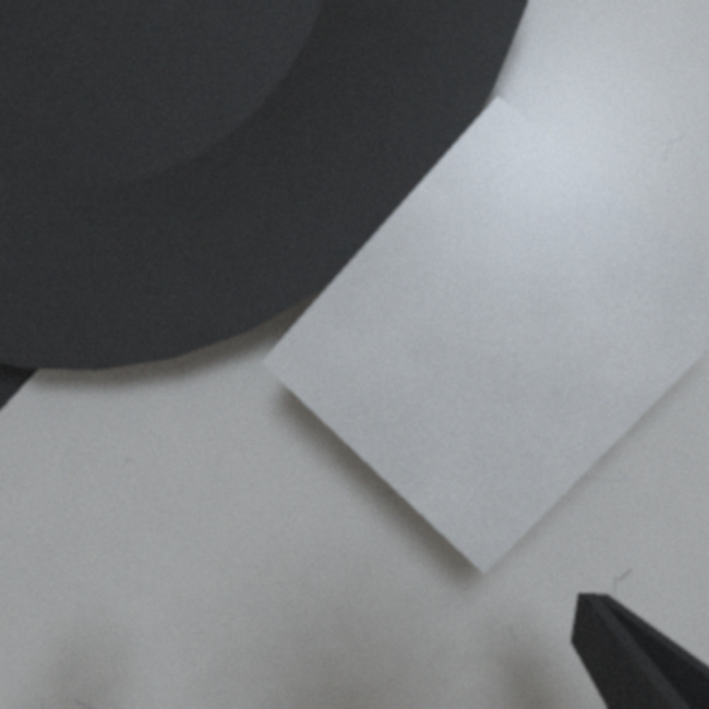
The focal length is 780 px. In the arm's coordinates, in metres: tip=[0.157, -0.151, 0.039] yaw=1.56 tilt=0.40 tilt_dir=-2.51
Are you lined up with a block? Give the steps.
Block: pixel (503, 333)
Going straight down, the gripper lands at: (346, 518)
Error right in the picture ~ 0.033 m
Error up in the picture ~ 0.040 m
Picture right, in the arm's axes = (cos(yaw), sin(yaw)) = (cos(1.56), sin(1.56)) = (0.011, 1.000)
Picture up, in the arm's axes = (-sin(yaw), cos(yaw)) = (-1.000, 0.011)
Move = error right * picture right + error up * picture up = 0.033 * (0.011, 1.000) + 0.040 * (-1.000, 0.011) = (-0.040, 0.033) m
Target = tip + move = (0.157, -0.151) + (-0.040, 0.033) = (0.117, -0.118) m
Distance to move = sqrt((-0.040)**2 + 0.033**2) = 0.052 m
Lined up (within 0.02 m)? 0.052 >= 0.02, so no
